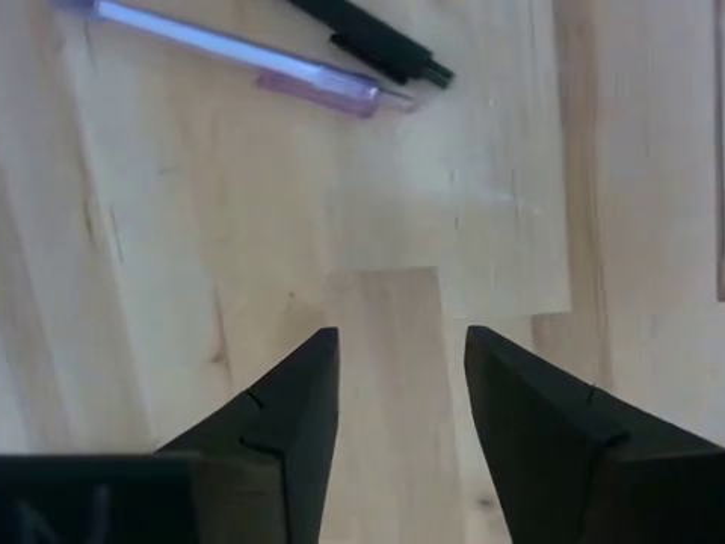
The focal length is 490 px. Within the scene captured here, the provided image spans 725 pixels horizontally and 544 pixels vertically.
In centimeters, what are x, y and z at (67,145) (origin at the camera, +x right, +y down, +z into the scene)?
(-12.4, -5.3, 20.6)

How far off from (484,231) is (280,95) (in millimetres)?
88

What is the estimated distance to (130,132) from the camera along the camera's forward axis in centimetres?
19.7

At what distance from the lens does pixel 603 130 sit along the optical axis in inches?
6.12

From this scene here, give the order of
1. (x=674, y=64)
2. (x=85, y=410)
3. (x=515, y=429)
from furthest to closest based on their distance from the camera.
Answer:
(x=85, y=410) → (x=674, y=64) → (x=515, y=429)

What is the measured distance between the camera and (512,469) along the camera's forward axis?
83 mm

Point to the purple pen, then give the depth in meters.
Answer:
(233, 55), 0.174 meters

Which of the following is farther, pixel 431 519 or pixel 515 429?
pixel 431 519

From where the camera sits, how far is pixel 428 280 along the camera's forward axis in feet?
0.595

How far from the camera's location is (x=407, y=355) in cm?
19.0

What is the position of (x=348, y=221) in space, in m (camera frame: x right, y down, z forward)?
(-0.005, -0.019, 0.184)

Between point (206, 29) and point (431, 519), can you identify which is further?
point (431, 519)

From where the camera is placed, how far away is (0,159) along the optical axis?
0.215 metres

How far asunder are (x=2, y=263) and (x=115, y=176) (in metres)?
0.079

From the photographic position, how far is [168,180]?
0.198 metres

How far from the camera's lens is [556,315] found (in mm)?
173

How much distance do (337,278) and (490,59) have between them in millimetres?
93

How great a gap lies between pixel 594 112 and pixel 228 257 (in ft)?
0.468
